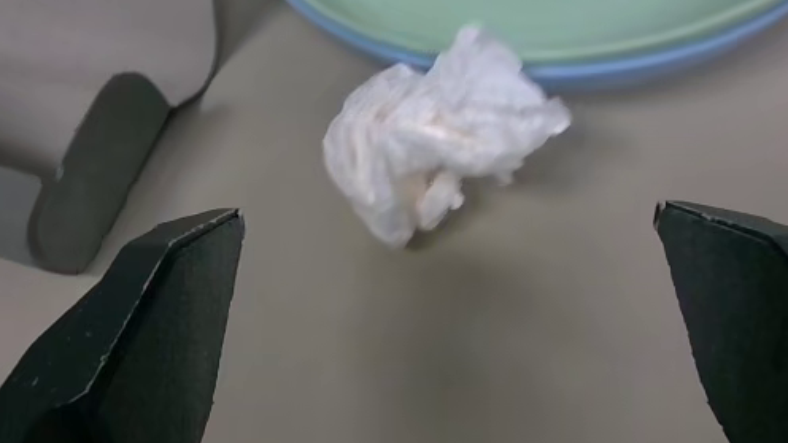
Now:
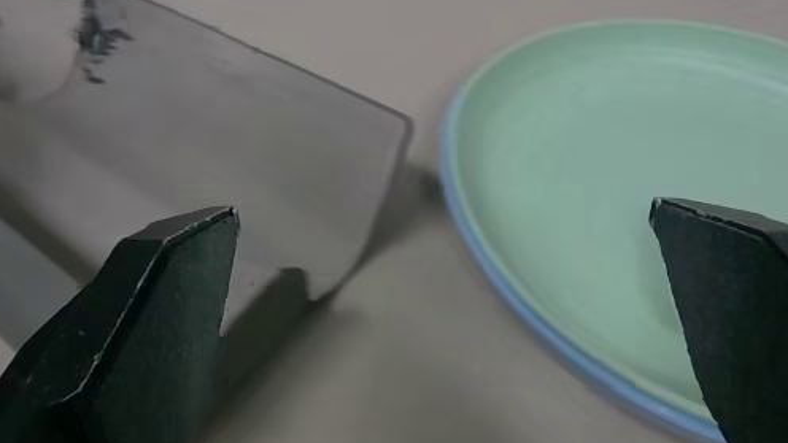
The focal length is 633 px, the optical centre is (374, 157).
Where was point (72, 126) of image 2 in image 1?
out of view
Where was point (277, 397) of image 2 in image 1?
[167, 195]
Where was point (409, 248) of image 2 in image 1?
[262, 40]
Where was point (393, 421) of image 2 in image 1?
[274, 179]
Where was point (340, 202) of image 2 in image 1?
[179, 16]
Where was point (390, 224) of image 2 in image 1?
[241, 27]
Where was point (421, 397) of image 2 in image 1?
[296, 153]
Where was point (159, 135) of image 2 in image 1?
[5, 25]
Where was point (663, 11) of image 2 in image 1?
out of view
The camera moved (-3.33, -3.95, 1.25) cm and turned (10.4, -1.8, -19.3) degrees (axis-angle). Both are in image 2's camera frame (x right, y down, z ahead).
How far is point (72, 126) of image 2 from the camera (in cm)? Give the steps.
Match in image 1: out of view, so can't triangulate
Estimated depth ≈ 23.4 cm
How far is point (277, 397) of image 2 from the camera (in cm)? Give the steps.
Match in image 1: (167, 195)
Lens distortion: small
With the camera's turn undone = (167, 195) rotated by (-10.4, 1.8, 19.3) degrees = (165, 241)
Parallax in y = 241 − 397 = -156 px
Pixels from centre = 241 − 157 = 84 px
Depth = (focal length × move down − pixels from centre × move ahead) / parallax = (633 × (-3.95) − 84 × 1.25) / (-156) = (-2500.35 − 105) / (-156) = -2605.35 / (-156) = 16.7 cm
